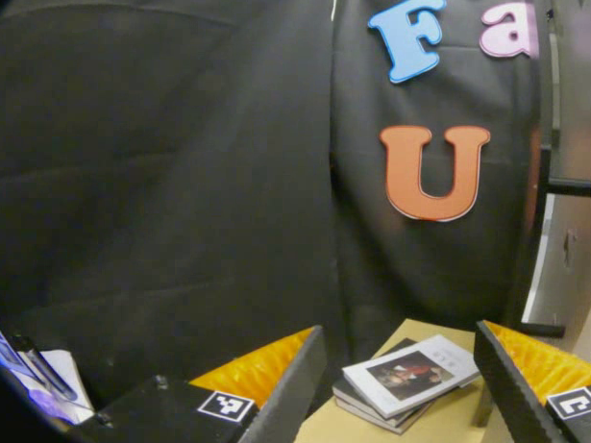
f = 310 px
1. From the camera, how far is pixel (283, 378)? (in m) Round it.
0.10
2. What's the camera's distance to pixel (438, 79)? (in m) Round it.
0.71
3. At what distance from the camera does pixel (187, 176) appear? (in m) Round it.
0.70
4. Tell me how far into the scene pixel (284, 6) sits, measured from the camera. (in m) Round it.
0.69
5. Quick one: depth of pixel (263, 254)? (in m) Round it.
0.84
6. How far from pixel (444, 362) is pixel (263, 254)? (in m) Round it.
0.54
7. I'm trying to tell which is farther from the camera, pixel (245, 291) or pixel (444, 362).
pixel (245, 291)
